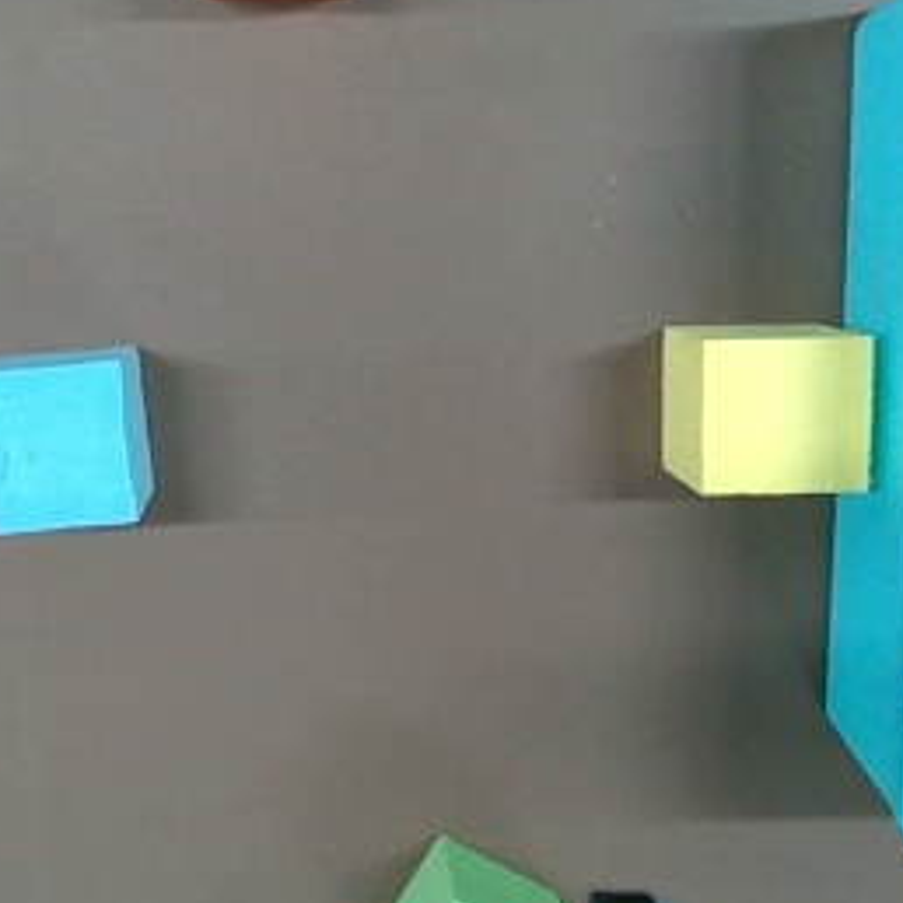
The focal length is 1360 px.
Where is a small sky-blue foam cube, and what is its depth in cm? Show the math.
Position in the image: (64, 460)
Endpoints: (53, 355), (71, 526)
Apparent size = sqrt((71 - 53)^2 + (526 - 355)^2) = 172 px
Physical size ≈ 6.5 cm
Depth = focal length * physical size / apparent size = 1360 * 6.5 / 172 = 51.4 cm
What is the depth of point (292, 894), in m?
0.596
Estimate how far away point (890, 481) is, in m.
0.495
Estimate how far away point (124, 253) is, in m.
0.555
